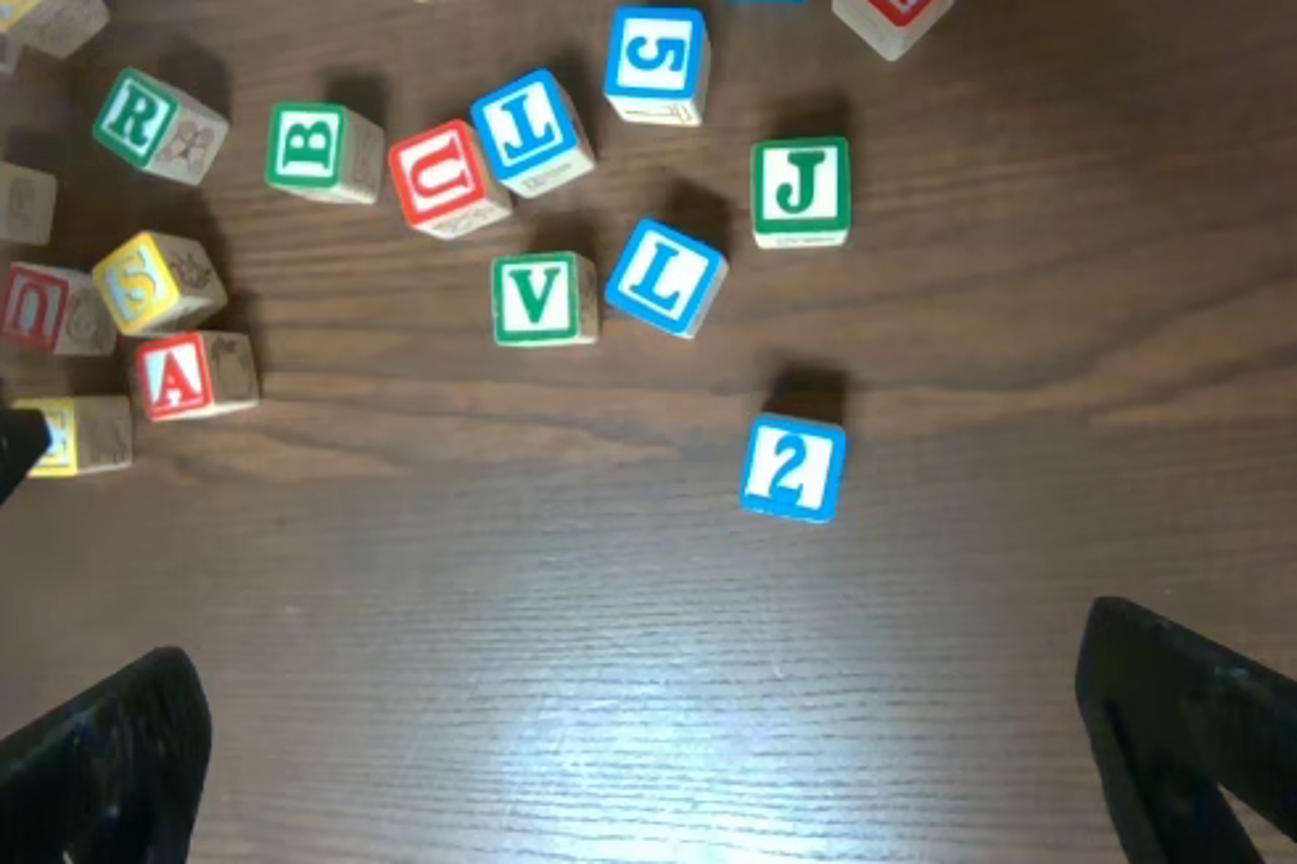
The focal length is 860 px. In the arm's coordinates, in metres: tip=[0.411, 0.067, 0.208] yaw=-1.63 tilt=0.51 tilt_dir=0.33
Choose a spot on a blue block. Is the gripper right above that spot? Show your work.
Blue block: at (796, 450)
Where the gripper would land: (742, 506)
Offset right in the picture ≈ 0.019 m
Offset up in the picture ≈ 0.021 m
Picture right, in the arm's axes = (cos(yaw), sin(yaw)) = (cos(-1.63), sin(-1.63)) = (-0.059, -0.998)
Picture up, in the arm's axes = (-sin(yaw), cos(yaw)) = (0.998, -0.059)
Move = offset right × picture right + offset up × picture up = 0.019 × (-0.059, -0.998) + 0.021 × (0.998, -0.059) = (0.020, -0.020) m
New position = tip + move = (0.411, 0.067) + (0.020, -0.020) = (0.431, 0.047) m
Distance to move = √(0.020² + (-0.020)²) = 0.028 m
Lined up (within 0.02 m)? 0.028 ≥ 0.02, so no
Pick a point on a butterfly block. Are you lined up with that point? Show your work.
Butterfly block: at (162, 128)
Where the gripper would land: (742, 506)
Offset right in the picture ≈ -0.213 m
Offset up in the picture ≈ 0.140 m
Picture right, in the arm's axes = (cos(yaw), sin(yaw)) = (cos(-1.63), sin(-1.63)) = (-0.059, -0.998)
Picture up, in the arm's axes = (-sin(yaw), cos(yaw)) = (0.998, -0.059)
Move = offset right × picture right + offset up × picture up = -0.213 × (-0.059, -0.998) + 0.140 × (0.998, -0.059) = (0.152, 0.204) m
New position = tip + move = (0.411, 0.067) + (0.152, 0.204) = (0.563, 0.271) m
Distance to move = √(0.152² + 0.204²) = 0.254 m
Lined up (within 0.02 m)? 0.254 ≥ 0.02, so no
